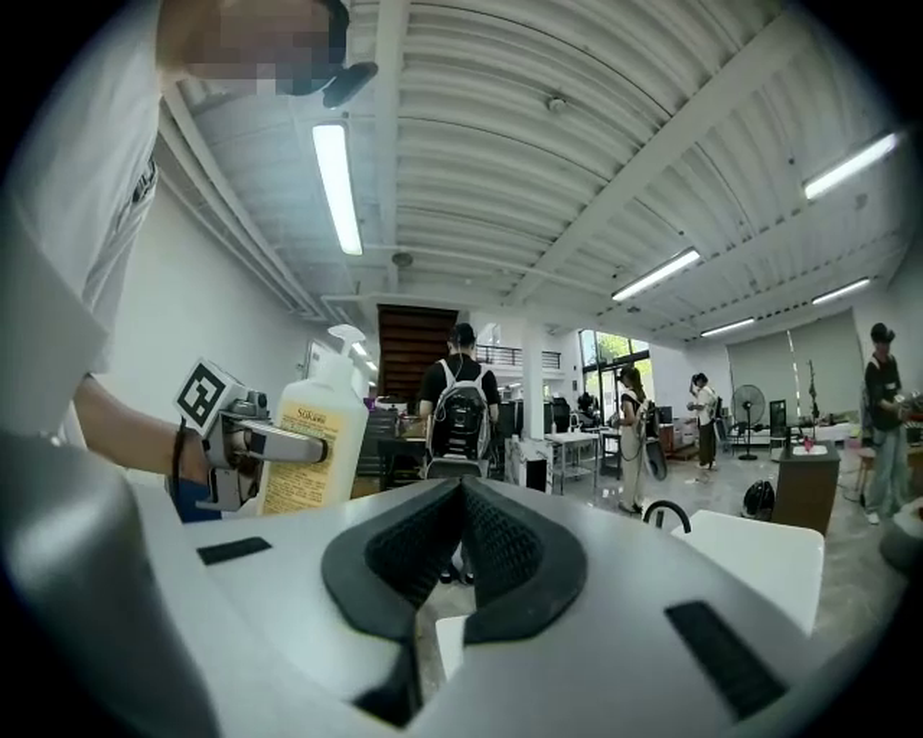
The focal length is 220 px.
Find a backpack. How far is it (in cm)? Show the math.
Pixel: (459, 428)
Endpoints: (436, 408), (487, 416)
Size in the image = sqrt((487 - 436)^2 + (416 - 408)^2) = 52 px
Physical size ≈ 28.9 cm
Depth = focal length * physical size / size in the image = 220 * 28.9 / 52 = 122.3 cm
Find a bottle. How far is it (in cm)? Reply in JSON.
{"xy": [325, 408], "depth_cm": 19.4}
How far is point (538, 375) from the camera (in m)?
3.058
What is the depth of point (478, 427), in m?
1.187
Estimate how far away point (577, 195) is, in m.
1.427
